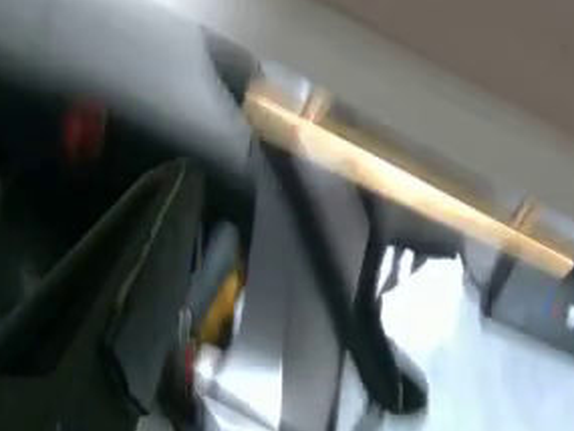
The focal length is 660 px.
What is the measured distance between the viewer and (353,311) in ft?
1.784

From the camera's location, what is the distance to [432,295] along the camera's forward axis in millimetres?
799

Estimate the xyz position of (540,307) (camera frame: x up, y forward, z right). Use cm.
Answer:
(-11.3, 76.0, 30.7)

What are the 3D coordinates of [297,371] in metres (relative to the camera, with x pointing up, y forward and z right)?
(-0.132, 0.565, 0.011)

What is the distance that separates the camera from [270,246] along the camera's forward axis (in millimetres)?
528

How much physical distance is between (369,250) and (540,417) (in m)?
0.443

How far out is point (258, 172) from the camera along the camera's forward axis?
0.506 meters

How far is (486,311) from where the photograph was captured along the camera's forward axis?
0.783 metres

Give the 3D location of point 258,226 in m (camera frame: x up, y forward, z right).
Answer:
(-0.009, 0.522, -0.020)

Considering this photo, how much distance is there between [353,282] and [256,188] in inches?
4.34

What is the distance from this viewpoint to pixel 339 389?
57.5cm

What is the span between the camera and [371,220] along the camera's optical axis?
0.530m

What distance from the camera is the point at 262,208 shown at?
20.25 inches

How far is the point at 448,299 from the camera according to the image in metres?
0.795
